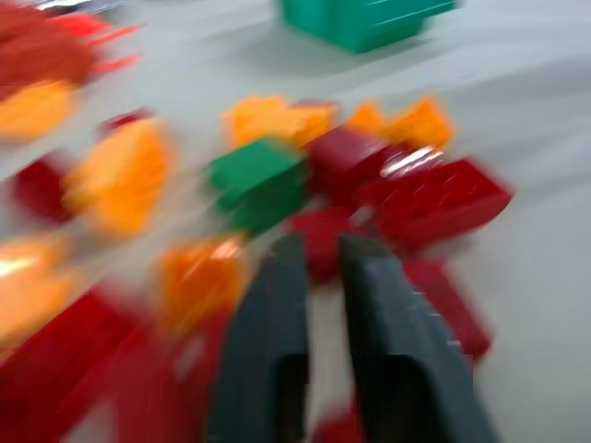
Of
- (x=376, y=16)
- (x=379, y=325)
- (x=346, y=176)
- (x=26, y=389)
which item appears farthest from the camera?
(x=376, y=16)

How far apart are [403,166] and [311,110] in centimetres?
6.9

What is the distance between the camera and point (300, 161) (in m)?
0.173

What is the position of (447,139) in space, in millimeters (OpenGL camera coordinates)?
(87, 48, -209)

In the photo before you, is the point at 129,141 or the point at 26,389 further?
the point at 129,141

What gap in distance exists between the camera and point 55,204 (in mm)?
197

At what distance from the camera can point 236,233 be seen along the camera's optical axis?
0.174 meters

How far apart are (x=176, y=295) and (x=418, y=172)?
118 millimetres

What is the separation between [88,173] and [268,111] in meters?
0.105

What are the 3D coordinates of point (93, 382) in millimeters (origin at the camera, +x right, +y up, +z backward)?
(-65, -52, -116)

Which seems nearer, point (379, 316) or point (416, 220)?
point (379, 316)

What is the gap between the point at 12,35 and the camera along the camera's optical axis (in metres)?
0.318

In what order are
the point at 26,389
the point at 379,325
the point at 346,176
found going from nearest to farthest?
the point at 379,325 < the point at 26,389 < the point at 346,176

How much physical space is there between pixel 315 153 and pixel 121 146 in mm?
106

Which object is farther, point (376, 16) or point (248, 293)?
point (376, 16)

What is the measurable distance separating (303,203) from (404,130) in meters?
0.072

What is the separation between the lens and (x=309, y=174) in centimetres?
18.6

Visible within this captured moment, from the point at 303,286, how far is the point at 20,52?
15.26 inches

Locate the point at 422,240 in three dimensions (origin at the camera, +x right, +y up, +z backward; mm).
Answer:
(54, -8, -154)

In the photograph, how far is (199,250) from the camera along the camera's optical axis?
0.142 metres

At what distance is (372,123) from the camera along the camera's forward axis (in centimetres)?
20.8

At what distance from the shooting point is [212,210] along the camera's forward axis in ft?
0.656

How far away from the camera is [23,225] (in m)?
0.202
